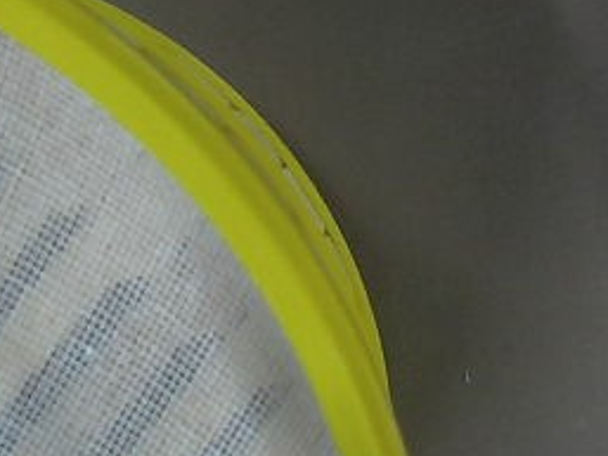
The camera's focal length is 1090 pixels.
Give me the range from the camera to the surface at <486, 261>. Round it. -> 10 in
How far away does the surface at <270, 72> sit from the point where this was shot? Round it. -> 10 in
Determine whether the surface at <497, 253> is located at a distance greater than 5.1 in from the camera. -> Yes
